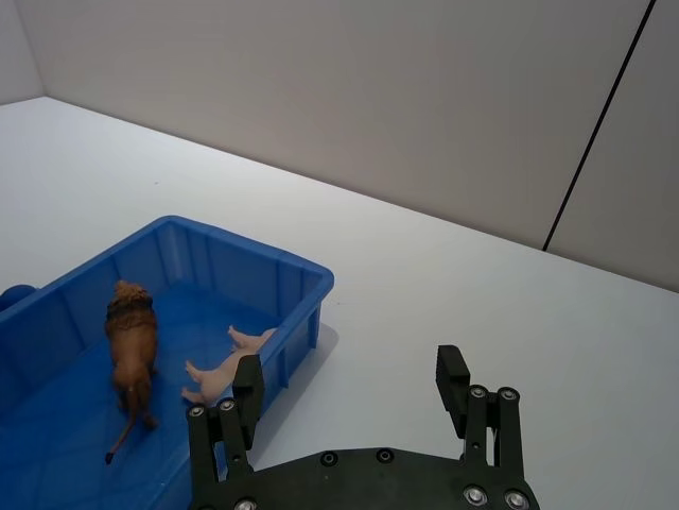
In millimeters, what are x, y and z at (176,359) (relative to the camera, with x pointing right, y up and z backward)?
(-133, -86, -344)

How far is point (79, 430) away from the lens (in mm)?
289

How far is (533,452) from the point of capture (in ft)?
0.989

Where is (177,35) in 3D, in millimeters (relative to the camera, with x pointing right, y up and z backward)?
(-237, 327, -617)

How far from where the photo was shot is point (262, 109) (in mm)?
614

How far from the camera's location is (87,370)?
1.071ft

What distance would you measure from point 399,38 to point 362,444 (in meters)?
0.428

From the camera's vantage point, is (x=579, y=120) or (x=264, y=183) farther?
(x=264, y=183)

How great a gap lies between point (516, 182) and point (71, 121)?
2.412ft

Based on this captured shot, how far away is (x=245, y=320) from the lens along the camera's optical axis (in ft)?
1.259

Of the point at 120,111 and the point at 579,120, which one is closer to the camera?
the point at 579,120

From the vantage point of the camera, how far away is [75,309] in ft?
1.048

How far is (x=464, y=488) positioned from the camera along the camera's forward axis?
0.346ft

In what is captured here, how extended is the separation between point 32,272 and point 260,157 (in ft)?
1.149

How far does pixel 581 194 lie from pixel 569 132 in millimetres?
73

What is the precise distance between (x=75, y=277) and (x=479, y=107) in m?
0.435

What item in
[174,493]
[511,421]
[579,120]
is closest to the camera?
[511,421]

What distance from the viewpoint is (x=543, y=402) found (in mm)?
336

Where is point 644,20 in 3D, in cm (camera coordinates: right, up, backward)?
(27.6, 21.0, -37.2)

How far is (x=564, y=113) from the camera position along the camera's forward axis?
436 millimetres

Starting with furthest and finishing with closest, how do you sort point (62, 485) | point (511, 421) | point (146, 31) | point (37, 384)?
point (146, 31) → point (37, 384) → point (62, 485) → point (511, 421)

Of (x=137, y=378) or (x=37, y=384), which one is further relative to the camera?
(x=37, y=384)

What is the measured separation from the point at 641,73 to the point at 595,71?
3.8 centimetres
